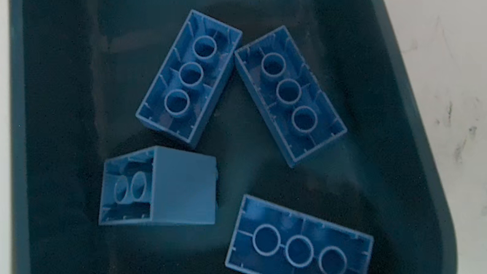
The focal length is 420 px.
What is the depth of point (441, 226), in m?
0.156
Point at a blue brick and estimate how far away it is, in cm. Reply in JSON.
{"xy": [304, 122], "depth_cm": 21.7}
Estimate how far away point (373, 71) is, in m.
0.193
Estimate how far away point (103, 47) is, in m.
0.246
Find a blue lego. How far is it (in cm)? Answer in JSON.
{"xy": [288, 248], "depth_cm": 19.5}
